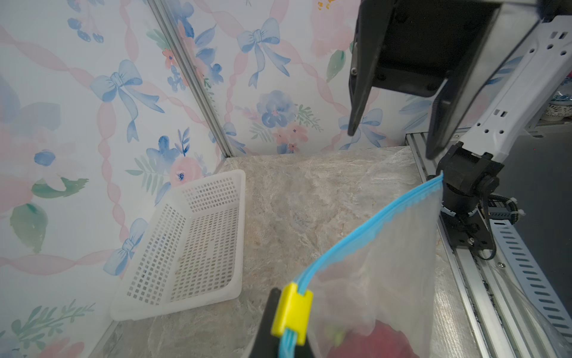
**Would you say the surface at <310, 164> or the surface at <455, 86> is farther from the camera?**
the surface at <310, 164>

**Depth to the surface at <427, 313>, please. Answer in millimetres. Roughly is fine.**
341 mm

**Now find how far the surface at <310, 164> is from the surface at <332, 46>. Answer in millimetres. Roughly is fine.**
332 mm

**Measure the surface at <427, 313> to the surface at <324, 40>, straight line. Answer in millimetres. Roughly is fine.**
639 mm

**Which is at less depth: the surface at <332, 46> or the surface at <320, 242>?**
the surface at <320, 242>

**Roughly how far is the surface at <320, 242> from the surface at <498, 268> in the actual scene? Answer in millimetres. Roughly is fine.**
321 mm

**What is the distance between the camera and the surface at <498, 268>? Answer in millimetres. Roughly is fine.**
359 mm

